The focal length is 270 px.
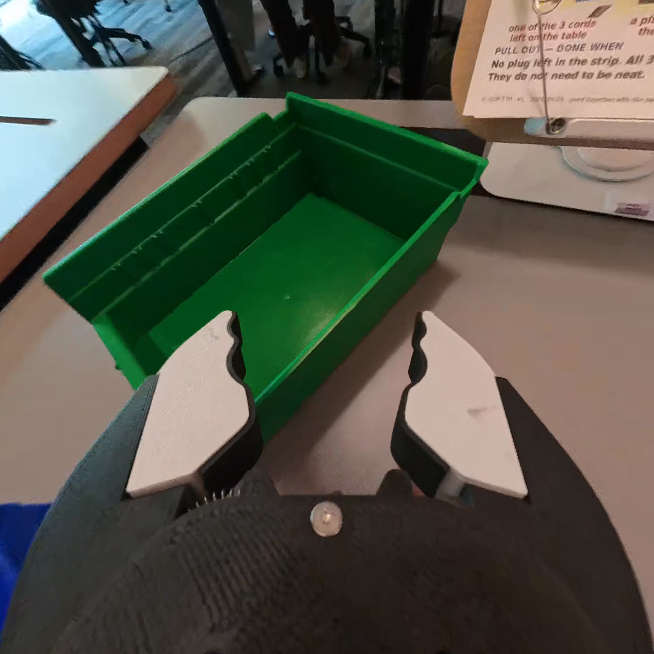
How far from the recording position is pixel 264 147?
0.932ft

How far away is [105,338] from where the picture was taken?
23.7cm

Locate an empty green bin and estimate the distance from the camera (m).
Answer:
(417, 244), 0.187 m

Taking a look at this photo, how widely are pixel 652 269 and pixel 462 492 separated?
32.3 cm

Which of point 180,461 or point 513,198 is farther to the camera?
point 513,198

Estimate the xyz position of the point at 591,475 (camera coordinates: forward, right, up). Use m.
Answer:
(0.188, 0.181, -0.102)

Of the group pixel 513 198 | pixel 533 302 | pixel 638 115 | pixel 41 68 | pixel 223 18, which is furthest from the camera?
pixel 41 68

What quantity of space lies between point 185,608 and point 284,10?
2384 mm

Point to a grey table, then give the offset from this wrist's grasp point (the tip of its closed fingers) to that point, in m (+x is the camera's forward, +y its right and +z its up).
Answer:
(530, 300), offset (0.103, 0.183, 0.016)

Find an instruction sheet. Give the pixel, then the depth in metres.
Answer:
(566, 60), 0.175 metres

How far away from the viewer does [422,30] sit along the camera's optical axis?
1.619ft

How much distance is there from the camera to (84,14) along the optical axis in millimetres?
2145

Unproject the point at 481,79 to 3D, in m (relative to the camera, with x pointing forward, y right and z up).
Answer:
(0.191, 0.108, 0.173)

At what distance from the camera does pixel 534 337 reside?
233 mm

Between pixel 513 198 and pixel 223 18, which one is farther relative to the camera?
pixel 223 18

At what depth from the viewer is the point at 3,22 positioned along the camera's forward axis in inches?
131.75

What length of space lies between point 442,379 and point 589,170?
35.8cm

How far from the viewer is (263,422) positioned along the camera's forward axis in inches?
7.16

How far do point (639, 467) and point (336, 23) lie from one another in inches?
95.75

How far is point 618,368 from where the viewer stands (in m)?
0.212
